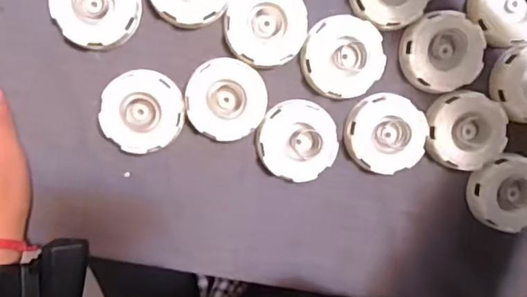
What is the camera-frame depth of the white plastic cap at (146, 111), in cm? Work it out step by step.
Edges: (97, 114), (184, 114)
True span parallel to the image plane ≈ 6.6 cm
Apparent span = 184 − 97 = 87 px
Focal length ≈ 540 px
Distance from the camera = focal length × true span / apparent span = 540 × 6.6 / 87 = 41.0 cm
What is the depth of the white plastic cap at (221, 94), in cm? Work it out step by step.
Edges: (226, 57), (226, 141)
True span parallel to the image plane ≈ 6.5 cm
Apparent span = 141 − 57 = 84 px
Distance from the camera = focal length × true span / apparent span = 540 × 6.5 / 84 = 41.8 cm
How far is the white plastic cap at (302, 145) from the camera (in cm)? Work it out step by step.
Edges: (298, 99), (298, 183)
True span parallel to the image plane ≈ 6.6 cm
Apparent span = 183 − 99 = 84 px
Distance from the camera = focal length × true span / apparent span = 540 × 6.6 / 84 = 42.4 cm
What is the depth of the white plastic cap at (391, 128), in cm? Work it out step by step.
Edges: (343, 132), (428, 132)
True span parallel to the image plane ≈ 6.8 cm
Apparent span = 428 − 343 = 85 px
Distance from the camera = focal length × true span / apparent span = 540 × 6.8 / 85 = 43.2 cm
